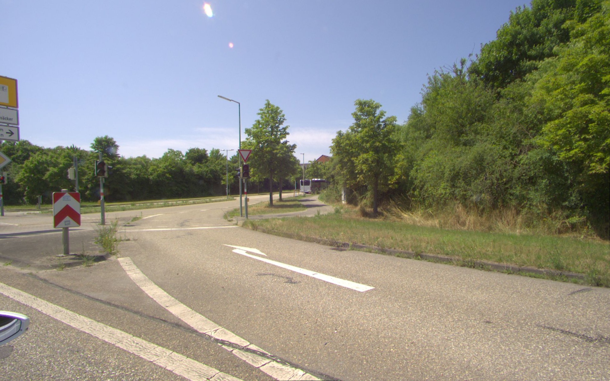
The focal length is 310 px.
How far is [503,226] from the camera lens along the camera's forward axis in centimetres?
1213

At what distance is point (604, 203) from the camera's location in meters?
10.3

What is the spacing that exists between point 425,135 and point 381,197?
17.6 feet

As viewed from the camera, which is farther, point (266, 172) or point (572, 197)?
point (266, 172)

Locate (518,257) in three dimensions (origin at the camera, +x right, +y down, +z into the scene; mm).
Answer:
(4457, 1243, 6522)

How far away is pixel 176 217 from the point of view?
20240mm

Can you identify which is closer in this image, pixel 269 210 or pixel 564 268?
pixel 564 268

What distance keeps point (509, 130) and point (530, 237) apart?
562cm

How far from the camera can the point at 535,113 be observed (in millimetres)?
12340

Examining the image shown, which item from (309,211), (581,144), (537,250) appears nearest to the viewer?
(537,250)

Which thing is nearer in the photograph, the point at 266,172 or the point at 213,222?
the point at 213,222

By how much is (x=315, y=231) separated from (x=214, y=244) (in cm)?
345

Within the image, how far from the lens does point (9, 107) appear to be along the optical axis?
13805 mm

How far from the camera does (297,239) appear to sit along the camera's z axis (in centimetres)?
1052

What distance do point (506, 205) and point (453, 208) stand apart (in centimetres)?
195

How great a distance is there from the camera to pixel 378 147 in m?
17.8

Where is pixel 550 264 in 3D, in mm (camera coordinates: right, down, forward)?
(4637, 1238, 5893)

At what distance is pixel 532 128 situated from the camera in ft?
42.7

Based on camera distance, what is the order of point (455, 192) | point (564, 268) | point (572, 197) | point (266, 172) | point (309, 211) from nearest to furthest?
point (564, 268), point (572, 197), point (455, 192), point (309, 211), point (266, 172)

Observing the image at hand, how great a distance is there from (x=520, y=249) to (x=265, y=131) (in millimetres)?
22356

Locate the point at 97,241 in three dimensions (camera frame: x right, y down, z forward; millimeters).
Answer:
(-6117, 1274, 9177)

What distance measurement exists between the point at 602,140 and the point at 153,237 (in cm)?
1435

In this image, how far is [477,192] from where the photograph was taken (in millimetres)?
13219
